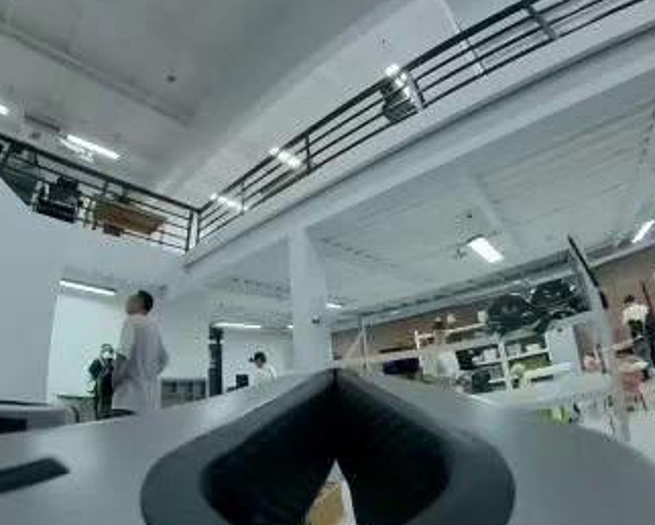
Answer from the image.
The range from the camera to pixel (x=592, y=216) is 360 cm.
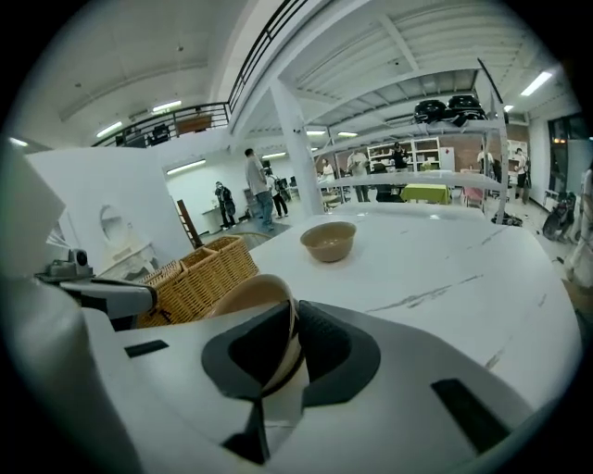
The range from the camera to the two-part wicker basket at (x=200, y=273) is 22 cm.
